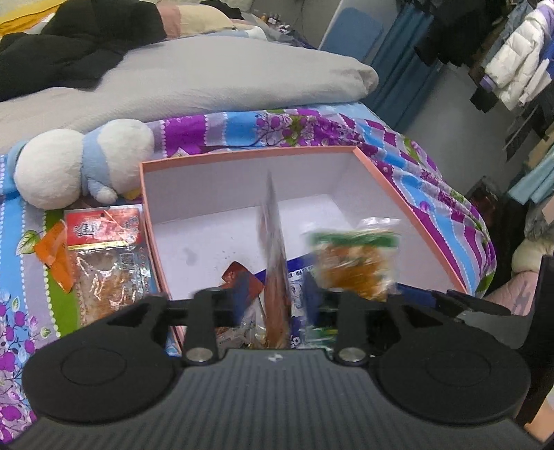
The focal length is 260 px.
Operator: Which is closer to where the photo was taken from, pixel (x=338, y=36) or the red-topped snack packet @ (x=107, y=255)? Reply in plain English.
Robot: Between the red-topped snack packet @ (x=107, y=255) and pixel (x=338, y=36), the nearer to the camera turns out to be the red-topped snack packet @ (x=107, y=255).
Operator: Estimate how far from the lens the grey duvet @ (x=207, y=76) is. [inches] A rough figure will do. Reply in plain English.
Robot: Seen from the camera, the grey duvet @ (x=207, y=76) lies at a depth of 21 inches.
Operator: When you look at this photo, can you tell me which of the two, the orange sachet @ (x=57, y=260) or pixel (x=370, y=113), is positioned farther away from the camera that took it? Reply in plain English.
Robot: For the orange sachet @ (x=57, y=260) versus pixel (x=370, y=113), the deeper object is pixel (x=370, y=113).
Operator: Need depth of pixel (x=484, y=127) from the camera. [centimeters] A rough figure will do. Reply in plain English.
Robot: From the lens, pixel (x=484, y=127) is about 149 centimeters away.
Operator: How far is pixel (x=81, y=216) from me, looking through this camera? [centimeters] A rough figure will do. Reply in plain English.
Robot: From the viewpoint of this photo, pixel (x=81, y=216) is 26 centimeters away.
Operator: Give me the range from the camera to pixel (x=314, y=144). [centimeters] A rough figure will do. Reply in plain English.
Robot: Pixel (x=314, y=144) lies at roughly 59 centimeters from the camera.
